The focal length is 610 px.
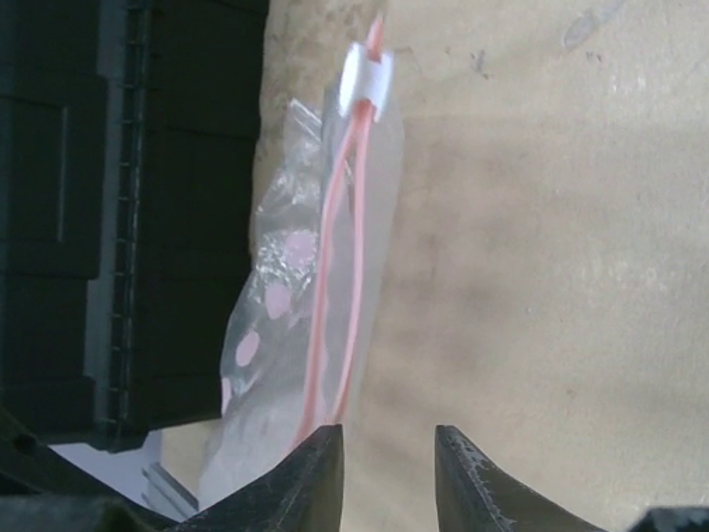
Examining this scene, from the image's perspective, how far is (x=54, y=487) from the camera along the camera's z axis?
0.583 ft

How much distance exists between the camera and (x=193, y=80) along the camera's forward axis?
0.490 m

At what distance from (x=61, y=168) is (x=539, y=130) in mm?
332

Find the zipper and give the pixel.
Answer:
(360, 224)

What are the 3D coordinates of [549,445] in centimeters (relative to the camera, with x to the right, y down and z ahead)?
(9.3, 8.5, 28.2)

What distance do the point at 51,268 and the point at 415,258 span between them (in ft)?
0.869

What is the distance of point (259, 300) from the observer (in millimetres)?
506

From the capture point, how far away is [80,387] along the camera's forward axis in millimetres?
464

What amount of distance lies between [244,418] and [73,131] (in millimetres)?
252

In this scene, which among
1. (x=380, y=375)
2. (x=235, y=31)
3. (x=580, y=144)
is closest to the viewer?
(x=580, y=144)

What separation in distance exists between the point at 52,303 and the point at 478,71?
1.101ft

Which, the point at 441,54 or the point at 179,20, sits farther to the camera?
the point at 179,20

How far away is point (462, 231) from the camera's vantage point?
0.334 m

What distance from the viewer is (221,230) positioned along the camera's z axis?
52.2 centimetres

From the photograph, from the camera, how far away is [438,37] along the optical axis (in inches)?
14.02

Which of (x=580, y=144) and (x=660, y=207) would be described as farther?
(x=580, y=144)

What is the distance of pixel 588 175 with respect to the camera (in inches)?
10.65

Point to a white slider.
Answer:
(366, 79)

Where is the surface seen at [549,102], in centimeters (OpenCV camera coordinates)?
(9.4, -7.9, 29.0)
